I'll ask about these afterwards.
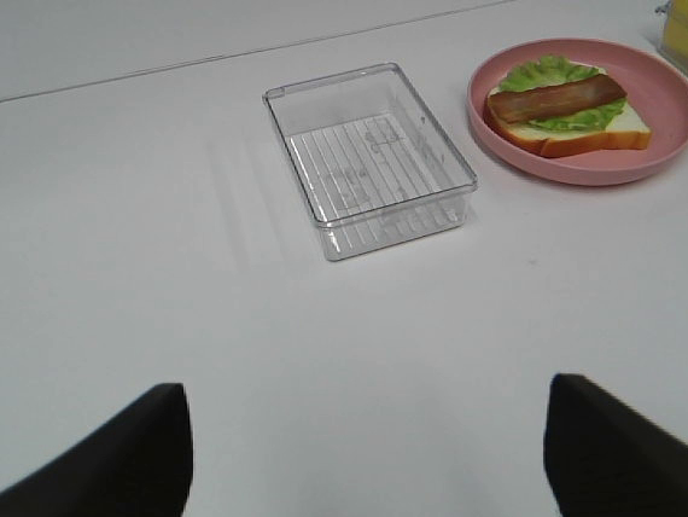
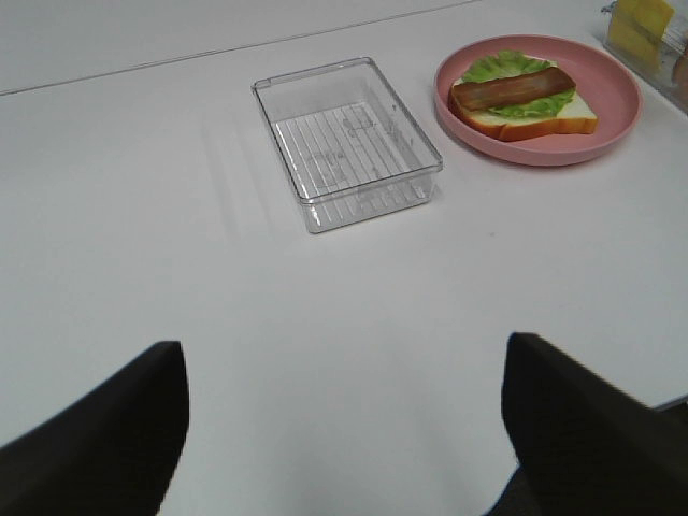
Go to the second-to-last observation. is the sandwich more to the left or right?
right
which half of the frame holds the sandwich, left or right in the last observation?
right
